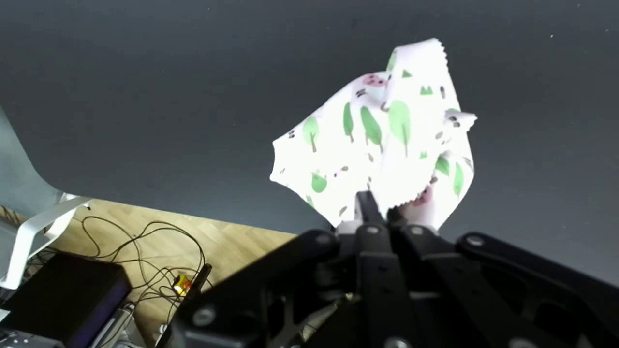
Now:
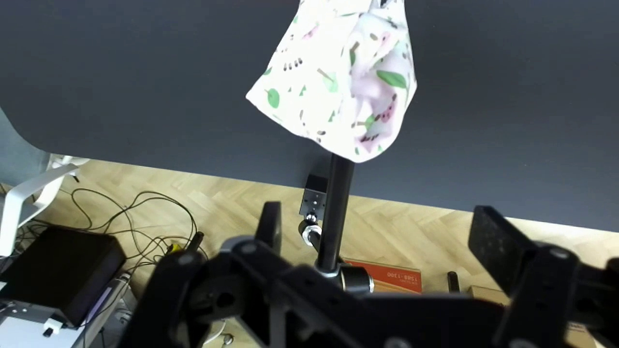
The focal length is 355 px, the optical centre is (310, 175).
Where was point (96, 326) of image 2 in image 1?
out of view
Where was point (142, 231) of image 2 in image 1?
[150, 261]
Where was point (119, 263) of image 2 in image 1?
[125, 293]
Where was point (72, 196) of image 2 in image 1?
[82, 224]
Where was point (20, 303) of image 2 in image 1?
[22, 333]
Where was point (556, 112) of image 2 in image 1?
[599, 174]
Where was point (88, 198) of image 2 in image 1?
[98, 226]
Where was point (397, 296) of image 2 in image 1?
on the gripper
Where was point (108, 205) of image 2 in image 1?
[117, 233]
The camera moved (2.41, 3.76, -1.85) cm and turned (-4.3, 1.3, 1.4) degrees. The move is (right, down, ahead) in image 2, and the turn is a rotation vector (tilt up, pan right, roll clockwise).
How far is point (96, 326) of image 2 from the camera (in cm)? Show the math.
Same point in image 1: out of view, so can't triangulate
Depth: about 224.8 cm
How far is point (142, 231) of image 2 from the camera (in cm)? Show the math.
Same point in image 1: (150, 261)
Lens distortion: small
Corrected for the turn = (150, 261) rotated by (4.3, -1.3, -1.4) degrees = (145, 238)
Shift in y = 238 - 231 = 7 px, too small to triangulate
Depth: about 218.2 cm
